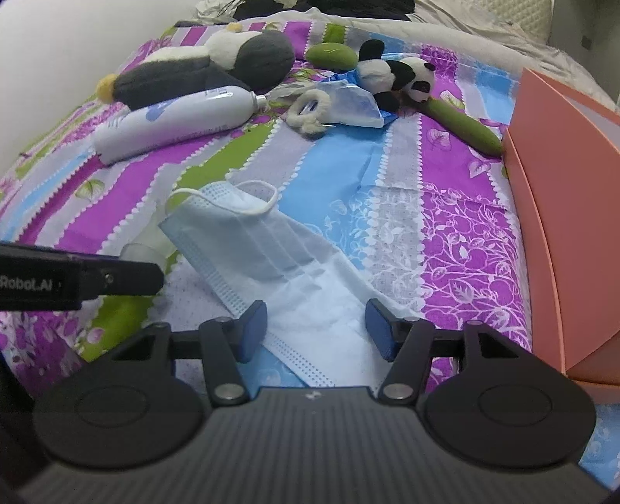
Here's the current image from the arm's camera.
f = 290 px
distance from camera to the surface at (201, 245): 6.2 in
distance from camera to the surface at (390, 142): 11.6 in
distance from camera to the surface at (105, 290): 3.9 in
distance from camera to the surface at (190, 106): 11.8 in
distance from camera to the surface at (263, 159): 10.9 in
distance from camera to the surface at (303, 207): 8.6 in
